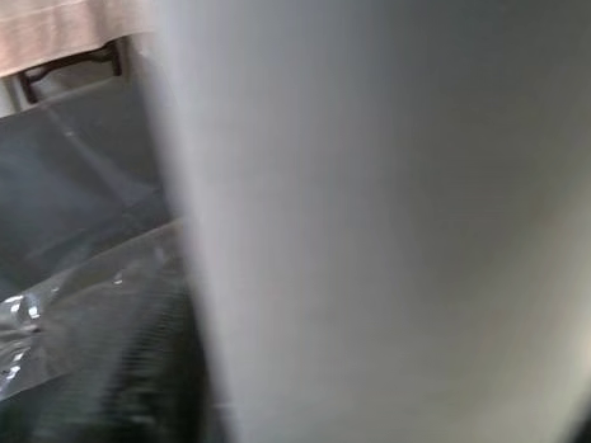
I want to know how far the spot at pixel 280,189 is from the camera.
about 54 millimeters
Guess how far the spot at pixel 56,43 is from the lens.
about 844 millimeters
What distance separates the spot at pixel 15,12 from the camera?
about 778 millimeters
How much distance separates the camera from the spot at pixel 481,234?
about 52 millimeters
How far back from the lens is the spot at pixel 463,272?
about 54 millimeters
